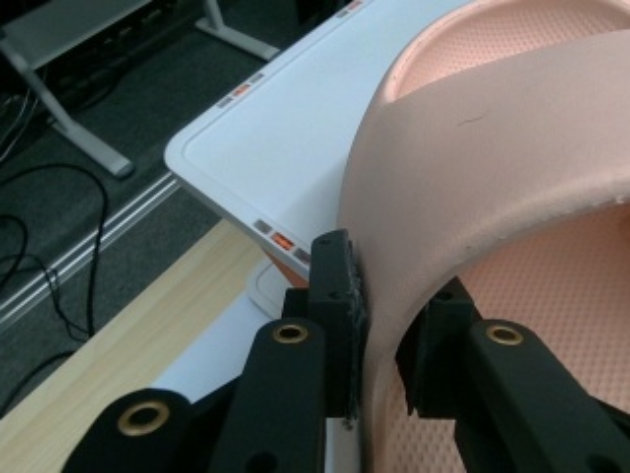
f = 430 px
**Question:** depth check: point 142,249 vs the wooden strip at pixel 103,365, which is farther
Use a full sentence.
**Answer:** Between point 142,249 and the wooden strip at pixel 103,365, the more distant from the lens is point 142,249.

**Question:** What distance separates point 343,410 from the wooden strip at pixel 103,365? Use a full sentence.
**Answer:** The actual distance between point 343,410 and the wooden strip at pixel 103,365 is close to 0.371 m.

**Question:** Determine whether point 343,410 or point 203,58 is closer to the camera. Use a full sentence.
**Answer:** For point 343,410 versus point 203,58, closer to the camera is point 343,410.

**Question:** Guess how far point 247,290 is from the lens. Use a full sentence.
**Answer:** From the viewpoint of this photo, point 247,290 is 0.370 m away.

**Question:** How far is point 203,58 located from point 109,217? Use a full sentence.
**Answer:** Between point 203,58 and point 109,217, the distance is 0.825 m.

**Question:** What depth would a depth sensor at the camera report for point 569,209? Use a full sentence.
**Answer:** Looking through the camera, point 569,209 is about 0.066 m away.

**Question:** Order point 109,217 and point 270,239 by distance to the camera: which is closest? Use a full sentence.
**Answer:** Between point 109,217 and point 270,239, the one that comes first in depth is point 270,239.

